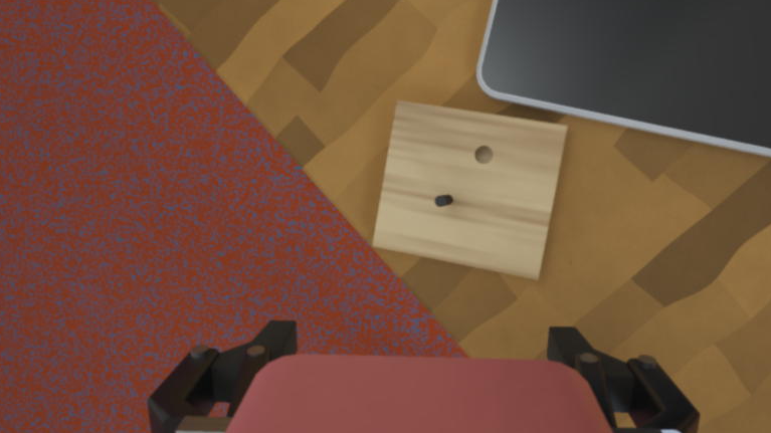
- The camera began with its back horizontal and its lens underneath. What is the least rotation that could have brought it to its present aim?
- around 14°
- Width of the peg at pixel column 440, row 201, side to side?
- around 0.4 centimeters
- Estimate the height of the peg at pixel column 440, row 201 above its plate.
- around 2.0 centimeters
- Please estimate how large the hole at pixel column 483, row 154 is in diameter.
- around 0.7 centimeters
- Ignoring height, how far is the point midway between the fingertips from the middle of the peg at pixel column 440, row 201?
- around 4.2 centimeters
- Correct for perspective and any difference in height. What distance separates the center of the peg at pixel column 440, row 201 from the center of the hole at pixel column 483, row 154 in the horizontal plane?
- around 2.2 centimeters
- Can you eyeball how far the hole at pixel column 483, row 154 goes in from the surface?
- around 0.6 centimeters
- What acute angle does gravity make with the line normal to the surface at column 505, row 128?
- around 0°
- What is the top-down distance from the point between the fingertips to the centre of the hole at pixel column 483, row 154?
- around 6.1 centimeters
